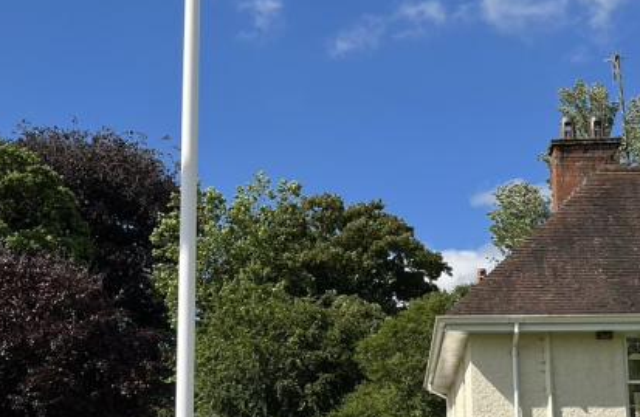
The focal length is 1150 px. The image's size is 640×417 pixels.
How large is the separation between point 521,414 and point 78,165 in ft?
91.0

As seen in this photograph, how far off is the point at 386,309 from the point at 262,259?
588 centimetres

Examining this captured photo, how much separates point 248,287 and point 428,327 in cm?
822

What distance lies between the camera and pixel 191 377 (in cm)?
884

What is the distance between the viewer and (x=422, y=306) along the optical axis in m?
37.3

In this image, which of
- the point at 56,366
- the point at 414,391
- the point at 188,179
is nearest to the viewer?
the point at 188,179

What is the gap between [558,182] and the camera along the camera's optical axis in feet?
82.2

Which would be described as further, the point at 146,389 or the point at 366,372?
the point at 366,372

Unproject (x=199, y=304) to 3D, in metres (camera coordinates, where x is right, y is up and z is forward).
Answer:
(-4.69, -3.73, 44.36)

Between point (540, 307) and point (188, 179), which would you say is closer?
point (188, 179)

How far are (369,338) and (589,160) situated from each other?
13.4 m

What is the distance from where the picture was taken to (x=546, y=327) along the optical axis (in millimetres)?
20594

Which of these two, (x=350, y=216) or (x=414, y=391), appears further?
(x=350, y=216)

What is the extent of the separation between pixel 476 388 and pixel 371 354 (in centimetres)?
1564

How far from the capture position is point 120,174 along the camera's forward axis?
4558 centimetres

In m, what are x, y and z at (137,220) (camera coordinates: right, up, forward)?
(-7.39, -0.50, 46.09)

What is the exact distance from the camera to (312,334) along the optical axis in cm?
3944

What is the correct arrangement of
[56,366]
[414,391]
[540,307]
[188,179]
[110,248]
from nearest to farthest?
[188,179]
[56,366]
[540,307]
[414,391]
[110,248]

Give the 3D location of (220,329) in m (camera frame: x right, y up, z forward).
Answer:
(-3.51, -4.28, 40.45)

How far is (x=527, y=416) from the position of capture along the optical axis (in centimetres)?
2080

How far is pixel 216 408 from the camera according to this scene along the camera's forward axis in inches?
1536

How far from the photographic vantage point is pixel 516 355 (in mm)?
20655

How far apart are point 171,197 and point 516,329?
25.7 metres
